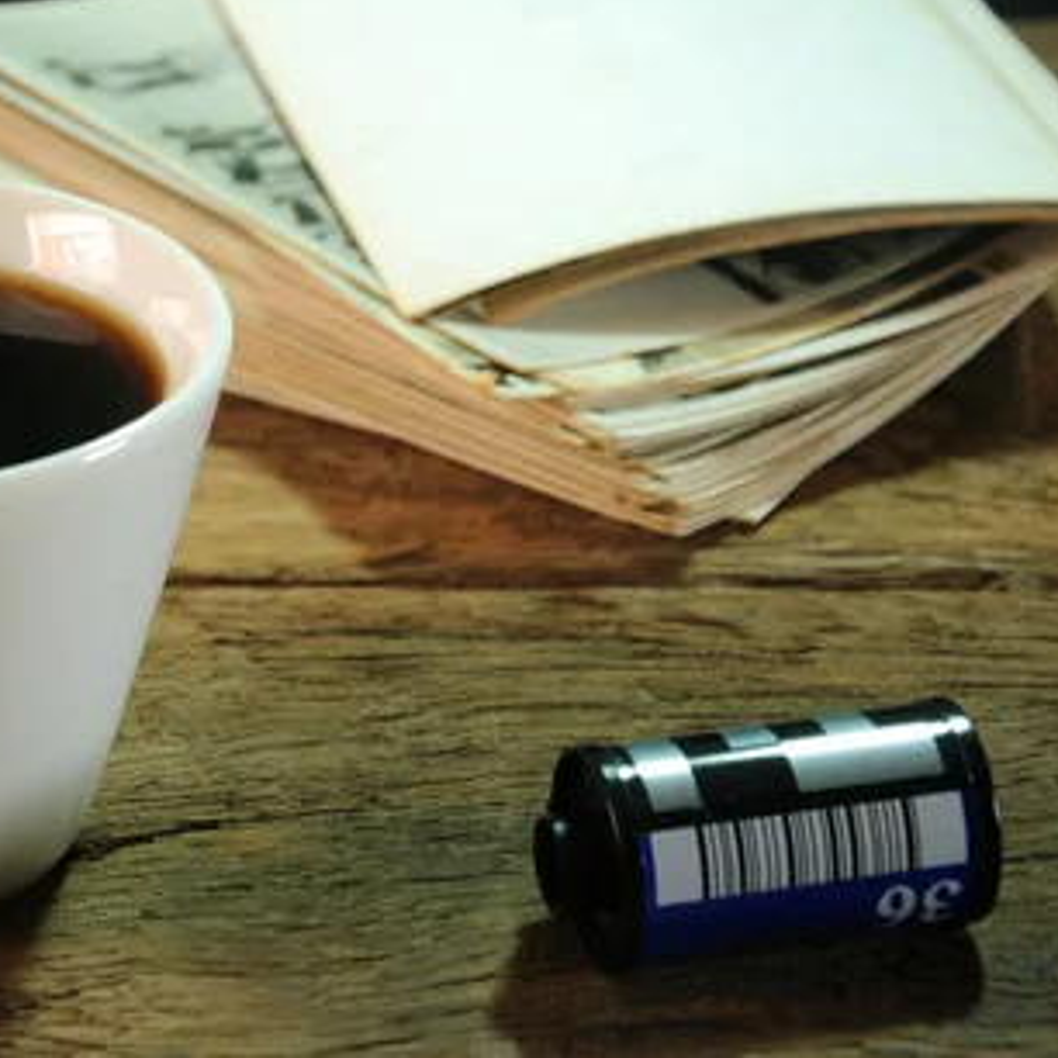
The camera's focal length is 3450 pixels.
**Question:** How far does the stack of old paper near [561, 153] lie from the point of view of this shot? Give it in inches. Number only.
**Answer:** 18.7

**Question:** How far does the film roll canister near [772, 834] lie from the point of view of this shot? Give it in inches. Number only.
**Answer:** 13.5

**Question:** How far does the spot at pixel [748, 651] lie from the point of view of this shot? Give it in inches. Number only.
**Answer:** 16.1

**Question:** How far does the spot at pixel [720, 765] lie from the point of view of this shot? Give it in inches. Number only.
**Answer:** 13.7

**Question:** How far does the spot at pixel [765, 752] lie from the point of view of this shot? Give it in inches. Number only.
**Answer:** 13.8

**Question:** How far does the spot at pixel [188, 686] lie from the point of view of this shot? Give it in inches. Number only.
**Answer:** 15.8

